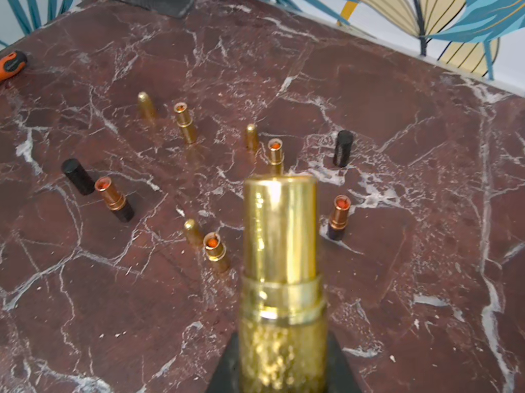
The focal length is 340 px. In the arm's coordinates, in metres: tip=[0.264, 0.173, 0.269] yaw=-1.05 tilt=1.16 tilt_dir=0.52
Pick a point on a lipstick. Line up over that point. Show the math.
Lipstick: pixel (282, 265)
Spot straight below the gripper: (281, 349)
Error right in the picture: about 0.000 m
Error up in the picture: about 0.007 m
Picture right, in the arm's axes = (cos(yaw), sin(yaw)) = (cos(-1.05), sin(-1.05)) = (0.498, -0.867)
Picture up, in the arm's axes = (-sin(yaw), cos(yaw)) = (0.867, 0.498)
Move = error right * picture right + error up * picture up = 0.000 * (0.498, -0.867) + 0.007 * (0.867, 0.498) = (0.006, 0.003) m
Goal = tip + move = (0.264, 0.173) + (0.006, 0.003) = (0.270, 0.176) m
Length of the move = sqrt(0.006^2 + 0.003^2) = 0.007 m
Lined up to begin with (within 0.02 m)? 0.007 < 0.02, so yes
